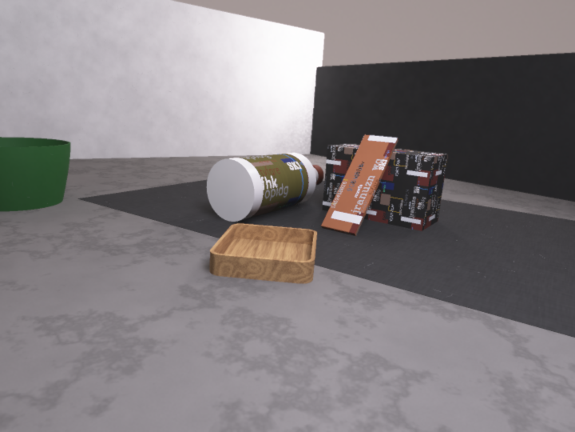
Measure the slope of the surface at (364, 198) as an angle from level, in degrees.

48

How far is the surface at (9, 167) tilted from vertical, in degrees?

9

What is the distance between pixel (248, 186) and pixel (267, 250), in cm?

10

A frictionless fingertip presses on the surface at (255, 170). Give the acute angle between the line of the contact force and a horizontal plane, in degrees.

44

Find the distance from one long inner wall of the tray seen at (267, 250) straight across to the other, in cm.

7

